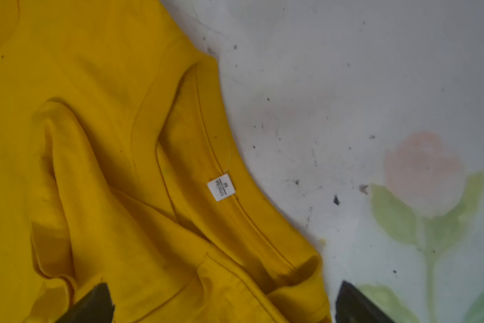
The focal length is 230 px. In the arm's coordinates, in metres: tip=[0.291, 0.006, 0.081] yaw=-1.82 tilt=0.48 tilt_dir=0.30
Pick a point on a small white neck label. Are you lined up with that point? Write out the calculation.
Small white neck label: pixel (221, 187)
Going straight down, the gripper lands at: (246, 233)
Offset right in the image ≈ -0.018 m
Offset up in the image ≈ 0.029 m
Image right, in the arm's axes = (cos(yaw), sin(yaw)) = (cos(-1.82), sin(-1.82)) = (-0.247, -0.969)
Image up, in the arm's axes = (-sin(yaw), cos(yaw)) = (0.969, -0.247)
Move = offset right * image right + offset up * image up = -0.018 * (-0.247, -0.969) + 0.029 * (0.969, -0.247) = (0.033, 0.010) m
New position = tip + move = (0.291, 0.006) + (0.033, 0.010) = (0.324, 0.016) m
Length of the move = sqrt(0.033^2 + 0.010^2) = 0.034 m
Lined up (within 0.02 m)? 0.034 >= 0.02, so no
